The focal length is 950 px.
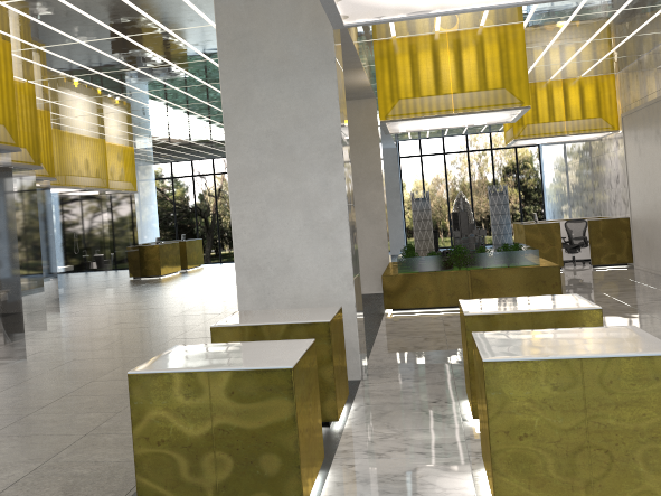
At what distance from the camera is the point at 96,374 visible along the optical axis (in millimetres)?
14810

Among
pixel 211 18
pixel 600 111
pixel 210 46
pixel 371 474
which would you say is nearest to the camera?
pixel 371 474

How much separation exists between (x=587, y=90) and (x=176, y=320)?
51.7 feet

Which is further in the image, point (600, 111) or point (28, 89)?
point (600, 111)

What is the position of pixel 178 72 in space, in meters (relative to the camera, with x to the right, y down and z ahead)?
(-3.59, -4.17, 22.28)

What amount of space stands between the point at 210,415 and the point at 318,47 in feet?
23.4

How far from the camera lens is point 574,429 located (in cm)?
697

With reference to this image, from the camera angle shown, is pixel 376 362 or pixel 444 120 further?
pixel 444 120

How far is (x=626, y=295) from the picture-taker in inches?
884

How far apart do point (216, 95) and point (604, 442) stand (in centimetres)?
2153

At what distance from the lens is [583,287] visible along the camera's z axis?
24989mm

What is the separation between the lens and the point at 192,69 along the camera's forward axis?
873 inches

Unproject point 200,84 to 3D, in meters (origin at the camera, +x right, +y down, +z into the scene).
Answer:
(-3.38, -4.27, 24.62)

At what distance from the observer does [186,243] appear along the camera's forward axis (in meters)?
47.4

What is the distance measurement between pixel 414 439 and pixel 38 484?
365 centimetres

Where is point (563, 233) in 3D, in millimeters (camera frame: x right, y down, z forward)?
(7767, -534, 34508)

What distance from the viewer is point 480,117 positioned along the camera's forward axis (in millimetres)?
21854

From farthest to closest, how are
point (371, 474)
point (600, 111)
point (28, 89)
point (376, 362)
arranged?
point (600, 111) > point (28, 89) > point (376, 362) > point (371, 474)

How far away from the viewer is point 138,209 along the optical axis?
162 feet

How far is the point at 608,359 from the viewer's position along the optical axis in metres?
6.94

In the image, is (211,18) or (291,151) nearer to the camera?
(291,151)

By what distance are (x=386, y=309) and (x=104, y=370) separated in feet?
28.3

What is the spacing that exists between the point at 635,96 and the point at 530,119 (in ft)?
11.2
